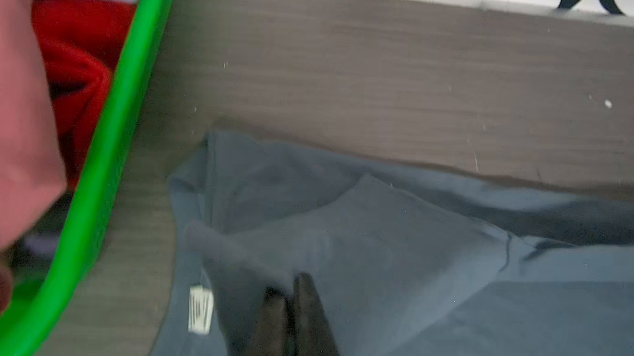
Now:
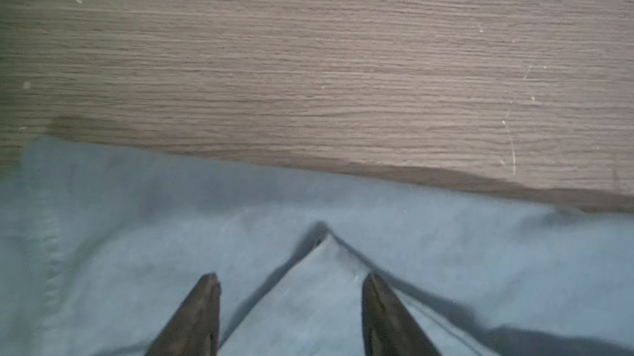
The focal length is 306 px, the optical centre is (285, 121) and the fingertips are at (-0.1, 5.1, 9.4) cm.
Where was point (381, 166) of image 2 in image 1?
[399, 160]
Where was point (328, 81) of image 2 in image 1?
[366, 113]
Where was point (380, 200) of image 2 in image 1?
[399, 171]
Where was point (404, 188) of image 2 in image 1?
[411, 166]
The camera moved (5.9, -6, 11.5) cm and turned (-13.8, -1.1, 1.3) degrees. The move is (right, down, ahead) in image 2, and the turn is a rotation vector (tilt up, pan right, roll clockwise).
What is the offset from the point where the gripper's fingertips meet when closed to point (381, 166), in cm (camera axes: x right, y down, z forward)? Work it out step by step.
Match in image 1: (399, 160)
Lens distortion: small
With the camera's turn undone = (399, 160) rotated by (13.8, 1.1, -1.3) degrees = (406, 83)
Disparity in y = 83 - 166 = -83 px
Pixels from centre = 83 - 121 = -38 px
Depth = (focal length × move down - pixels from centre × move ahead) / disparity = (306 × (-6) - (-38) × 11.5) / (-83) = (-1836 - (-437)) / (-83) = -1399 / (-83) = 16.9 cm
Right of the camera ≈ 5.3 cm
Down from the camera ≈ 2.3 cm
From the fingertips = (right, down, depth) - fingertips = (5.3, 2.3, 16.9) - (-0.1, 5.1, 9.4) = (5.4, -2.8, 7.5) cm
Is that point where the fingertips would close? no
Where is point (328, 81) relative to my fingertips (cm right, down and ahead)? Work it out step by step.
Match in image 1: (366, 113)
Lens distortion: small
With the camera's turn undone = (366, 113) rotated by (13.8, 1.1, -1.3) degrees = (374, 35)
Disparity in x = 374 - 328 = 46 px
Pixels from centre = 374 - 285 = 89 px
Depth = (focal length × move right - pixels from centre × move ahead) / disparity = (306 × 5.9 - 89 × 11.5) / 46 = (1805.4 - 1023.5) / 46 = 781.9 / 46 = 17.0 cm
Right of the camera = (x - centre x) × depth / focal length = (328 - 285) × 17.0 / 306 = 2.4 cm
Down from the camera = (y - centre y) × depth / focal length = (81 - 121) × 17.0 / 306 = -2.2 cm
From the fingertips = (right, down, depth) - fingertips = (2.4, -2.2, 17.0) - (-0.1, 5.1, 9.4) = (2.5, -7.3, 7.6) cm
Is that point where the fingertips would close? no
